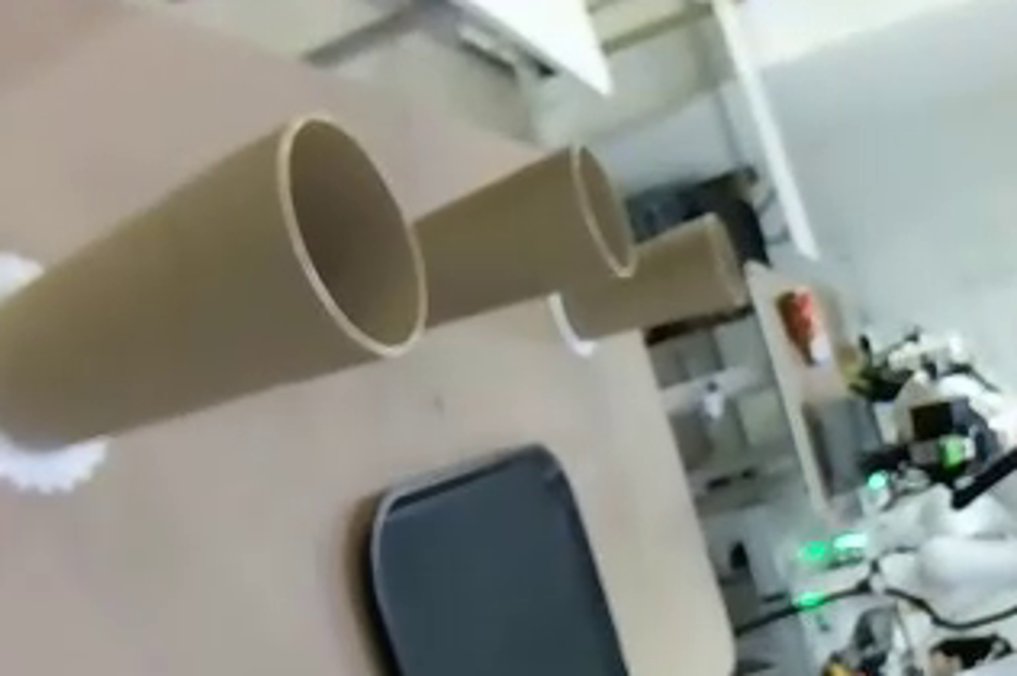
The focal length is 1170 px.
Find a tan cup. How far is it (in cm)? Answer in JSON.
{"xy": [268, 275], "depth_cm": 34.3}
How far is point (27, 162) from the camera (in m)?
0.455
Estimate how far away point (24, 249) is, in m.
0.443
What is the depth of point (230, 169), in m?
0.355
